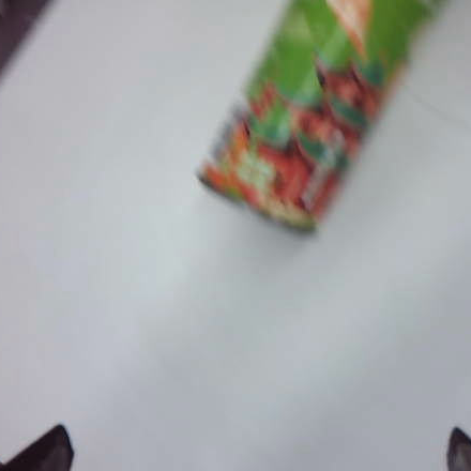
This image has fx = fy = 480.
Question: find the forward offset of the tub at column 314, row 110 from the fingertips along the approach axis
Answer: 14.3cm

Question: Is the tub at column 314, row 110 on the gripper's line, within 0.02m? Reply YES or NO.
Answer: NO

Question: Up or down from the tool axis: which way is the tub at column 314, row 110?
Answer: up

